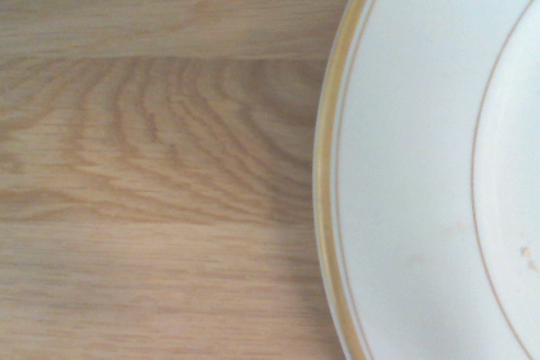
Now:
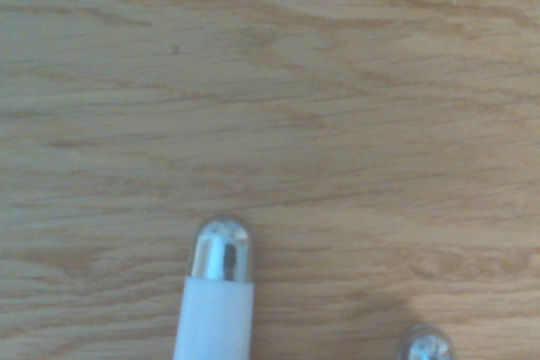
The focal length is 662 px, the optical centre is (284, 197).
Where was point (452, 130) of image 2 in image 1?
out of view
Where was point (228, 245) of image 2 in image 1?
out of view
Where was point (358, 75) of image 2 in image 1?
out of view
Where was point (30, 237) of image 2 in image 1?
out of view
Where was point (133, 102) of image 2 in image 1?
out of view
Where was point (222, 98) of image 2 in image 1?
out of view
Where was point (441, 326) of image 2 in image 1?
out of view
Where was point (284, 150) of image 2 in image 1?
out of view
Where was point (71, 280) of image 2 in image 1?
out of view
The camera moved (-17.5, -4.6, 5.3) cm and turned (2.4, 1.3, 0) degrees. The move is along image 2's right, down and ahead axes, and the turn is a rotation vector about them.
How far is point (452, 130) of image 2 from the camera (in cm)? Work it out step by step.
Match in image 1: out of view, so can't triangulate
Depth ~ 15.5 cm
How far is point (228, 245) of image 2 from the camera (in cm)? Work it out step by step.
Match in image 1: out of view, so can't triangulate
Depth ~ 14.0 cm
